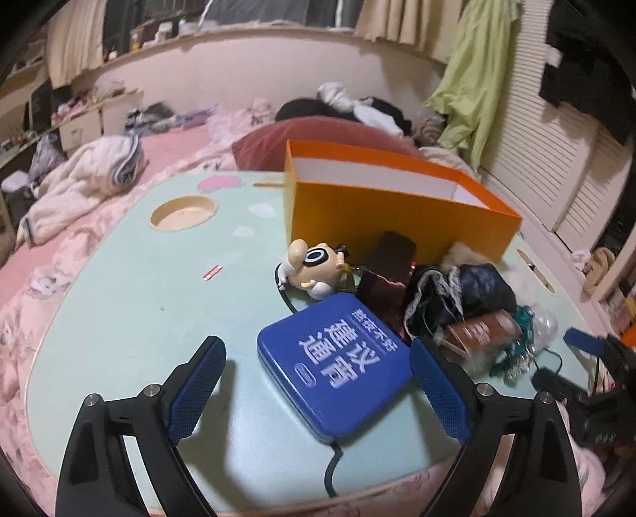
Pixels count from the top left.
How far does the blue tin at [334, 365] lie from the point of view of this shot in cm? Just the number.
10.5

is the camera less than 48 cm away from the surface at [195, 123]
No

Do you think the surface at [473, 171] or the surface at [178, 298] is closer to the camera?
surface at [178, 298]

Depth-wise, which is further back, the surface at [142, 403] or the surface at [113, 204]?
surface at [113, 204]

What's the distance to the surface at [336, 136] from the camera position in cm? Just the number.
34.5

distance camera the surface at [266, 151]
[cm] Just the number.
33.7

